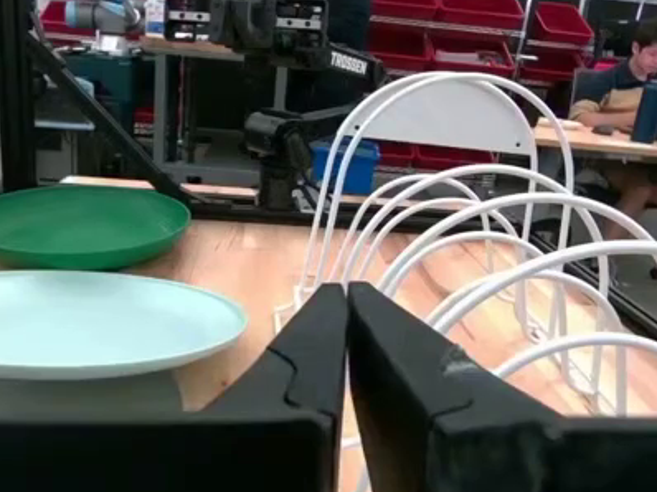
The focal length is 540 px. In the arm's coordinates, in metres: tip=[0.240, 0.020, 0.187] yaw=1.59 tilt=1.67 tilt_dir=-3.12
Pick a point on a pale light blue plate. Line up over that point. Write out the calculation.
Pale light blue plate: pixel (20, 324)
Going straight down, the gripper lands: below the image
Gap right in the image ≈ -0.227 m
Gap up in the image ≈ 0.302 m
Image right, in the arm's axes = (cos(yaw), sin(yaw)) = (cos(1.59), sin(1.59)) = (-0.019, 1.000)
Image up, in the arm's axes = (-sin(yaw), cos(yaw)) = (-1.000, -0.019)
Move = gap right × image right + gap up × image up = -0.227 × (-0.019, 1.000) + 0.302 × (-1.000, -0.019) = (-0.298, -0.233) m
Target = tip + move = (0.240, 0.020) + (-0.298, -0.233) = (-0.058, -0.213) m
Length of the move = √((-0.298)² + (-0.233)²) = 0.378 m
Lined up before moving (within 0.02 m)? 0.378 ≥ 0.02, so no
